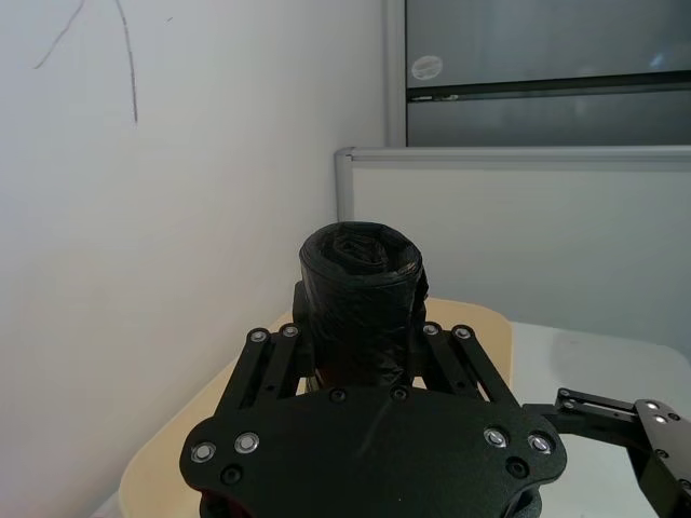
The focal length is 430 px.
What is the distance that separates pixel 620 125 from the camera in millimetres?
839

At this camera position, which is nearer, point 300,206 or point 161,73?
point 161,73

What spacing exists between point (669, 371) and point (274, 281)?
523mm

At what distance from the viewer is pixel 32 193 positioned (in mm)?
294

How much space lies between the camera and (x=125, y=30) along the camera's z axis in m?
0.337

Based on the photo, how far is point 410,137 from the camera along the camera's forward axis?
99.1 centimetres

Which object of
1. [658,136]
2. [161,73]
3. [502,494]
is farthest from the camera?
[658,136]

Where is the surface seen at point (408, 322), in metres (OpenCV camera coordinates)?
(0.023, 0.023, 0.156)

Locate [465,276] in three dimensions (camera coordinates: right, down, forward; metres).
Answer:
(0.213, 0.029, 0.748)

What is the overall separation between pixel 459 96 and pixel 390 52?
176mm

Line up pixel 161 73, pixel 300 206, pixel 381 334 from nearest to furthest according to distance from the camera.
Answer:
pixel 381 334
pixel 161 73
pixel 300 206

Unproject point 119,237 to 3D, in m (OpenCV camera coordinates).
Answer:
(-0.196, -0.020, 0.368)

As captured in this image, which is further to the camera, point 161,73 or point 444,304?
point 444,304

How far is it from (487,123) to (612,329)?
0.489m

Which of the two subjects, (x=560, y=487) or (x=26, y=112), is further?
(x=560, y=487)

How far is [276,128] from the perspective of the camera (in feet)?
1.840

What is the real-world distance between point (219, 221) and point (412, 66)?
25.74 inches

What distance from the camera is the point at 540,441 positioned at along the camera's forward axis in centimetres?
11.0

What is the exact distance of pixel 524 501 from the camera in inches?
4.04

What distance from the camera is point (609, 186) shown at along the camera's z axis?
612 millimetres

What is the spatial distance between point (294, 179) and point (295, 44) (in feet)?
0.594

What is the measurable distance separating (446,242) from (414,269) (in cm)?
60.4

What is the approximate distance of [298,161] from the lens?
62.7 cm
